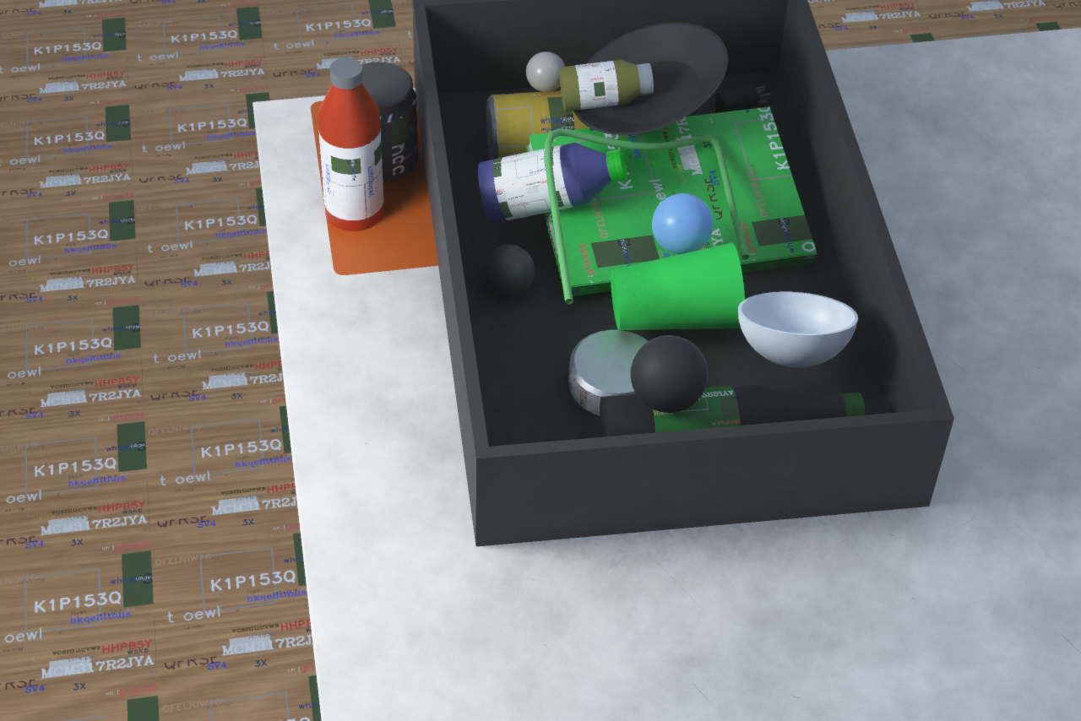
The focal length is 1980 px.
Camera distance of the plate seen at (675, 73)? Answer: 6 ft.
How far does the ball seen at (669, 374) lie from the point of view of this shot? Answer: 5 ft.
